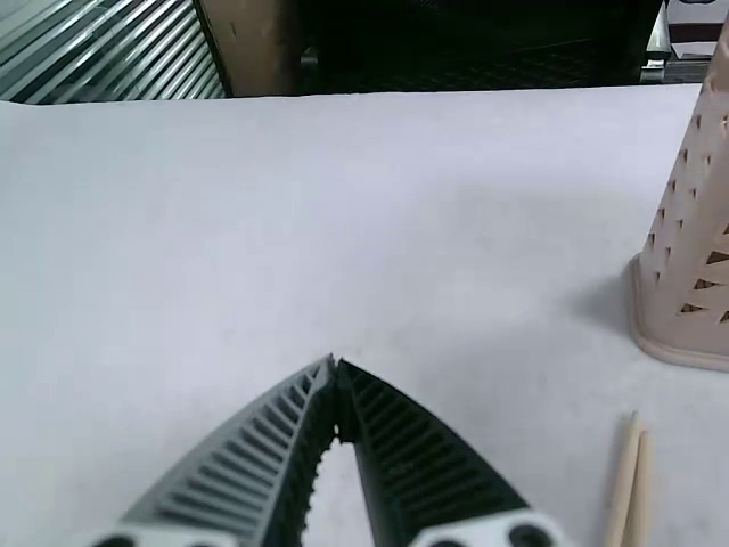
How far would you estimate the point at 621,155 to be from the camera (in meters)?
0.36

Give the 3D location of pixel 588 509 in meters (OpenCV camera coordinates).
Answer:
(0.090, 0.092, 0.206)

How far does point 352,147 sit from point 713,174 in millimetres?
275

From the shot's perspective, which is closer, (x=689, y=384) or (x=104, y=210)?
(x=689, y=384)

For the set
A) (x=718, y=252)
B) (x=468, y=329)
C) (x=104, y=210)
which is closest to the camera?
(x=718, y=252)

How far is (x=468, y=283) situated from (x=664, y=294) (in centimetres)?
9.9

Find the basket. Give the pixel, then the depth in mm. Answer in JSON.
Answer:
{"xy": [689, 262], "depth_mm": 216}

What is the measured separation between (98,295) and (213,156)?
15.9cm

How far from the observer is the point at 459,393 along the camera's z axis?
251mm

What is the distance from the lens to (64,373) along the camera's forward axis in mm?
302

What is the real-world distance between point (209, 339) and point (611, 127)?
320 mm

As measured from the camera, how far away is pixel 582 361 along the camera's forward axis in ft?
0.83

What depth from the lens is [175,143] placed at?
0.47m

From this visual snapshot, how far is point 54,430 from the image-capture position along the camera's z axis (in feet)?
0.90

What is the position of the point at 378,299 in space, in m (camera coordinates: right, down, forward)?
(0.009, 0.012, 0.302)

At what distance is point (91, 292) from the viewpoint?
1.142 feet

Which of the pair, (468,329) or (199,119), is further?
(199,119)

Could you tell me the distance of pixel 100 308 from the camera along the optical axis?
33.6 centimetres
